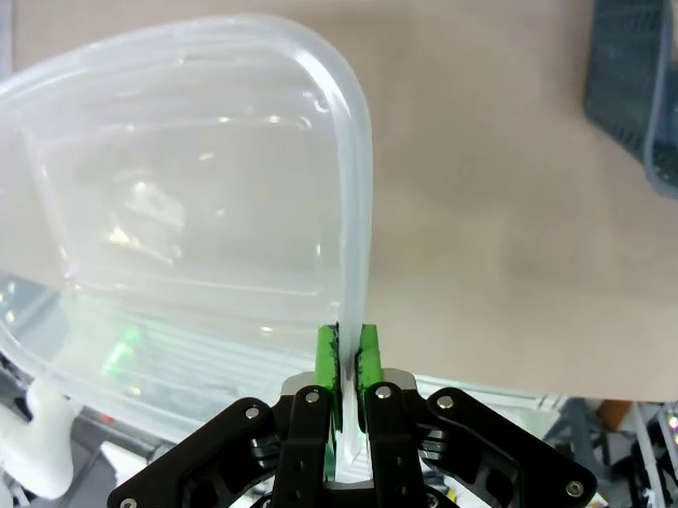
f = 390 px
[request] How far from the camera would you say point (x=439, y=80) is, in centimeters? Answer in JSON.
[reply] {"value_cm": 26.9}
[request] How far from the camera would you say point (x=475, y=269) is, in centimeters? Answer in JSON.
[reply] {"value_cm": 34.0}
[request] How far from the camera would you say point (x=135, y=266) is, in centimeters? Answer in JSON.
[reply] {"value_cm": 32.8}
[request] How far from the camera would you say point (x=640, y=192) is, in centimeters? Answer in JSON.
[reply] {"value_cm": 26.7}
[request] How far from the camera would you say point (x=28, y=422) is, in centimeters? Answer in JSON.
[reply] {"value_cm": 48.8}
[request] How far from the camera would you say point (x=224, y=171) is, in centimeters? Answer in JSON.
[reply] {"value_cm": 27.3}
